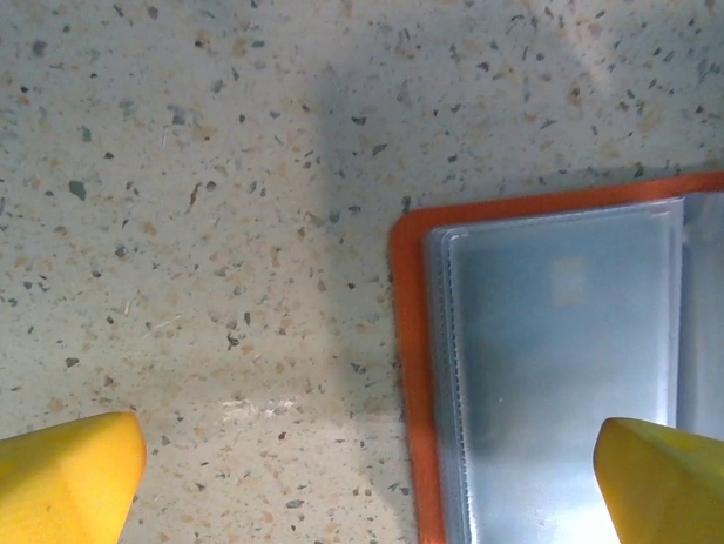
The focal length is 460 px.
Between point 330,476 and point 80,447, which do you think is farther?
point 330,476

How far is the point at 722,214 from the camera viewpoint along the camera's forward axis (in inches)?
4.16

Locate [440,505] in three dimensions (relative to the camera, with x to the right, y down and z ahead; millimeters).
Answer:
(21, 63, 123)

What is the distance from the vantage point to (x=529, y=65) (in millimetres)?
105

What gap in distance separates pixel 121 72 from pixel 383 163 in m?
0.059

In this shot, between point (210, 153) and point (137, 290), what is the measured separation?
0.036 meters

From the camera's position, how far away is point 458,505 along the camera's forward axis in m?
0.122

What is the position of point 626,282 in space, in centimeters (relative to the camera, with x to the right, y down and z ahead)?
(6.1, 0.2, 10.5)

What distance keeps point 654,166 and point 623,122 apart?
0.014 meters

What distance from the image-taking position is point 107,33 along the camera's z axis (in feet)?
0.309

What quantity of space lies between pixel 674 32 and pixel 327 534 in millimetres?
153

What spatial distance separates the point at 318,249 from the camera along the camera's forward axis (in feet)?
0.353

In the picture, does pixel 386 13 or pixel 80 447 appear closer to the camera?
pixel 80 447

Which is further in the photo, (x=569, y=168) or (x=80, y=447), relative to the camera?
(x=569, y=168)

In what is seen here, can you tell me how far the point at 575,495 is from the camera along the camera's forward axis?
116 millimetres

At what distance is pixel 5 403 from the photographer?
106 mm

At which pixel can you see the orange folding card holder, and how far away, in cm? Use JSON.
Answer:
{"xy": [538, 368], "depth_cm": 10.8}

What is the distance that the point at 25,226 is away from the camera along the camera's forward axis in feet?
0.326
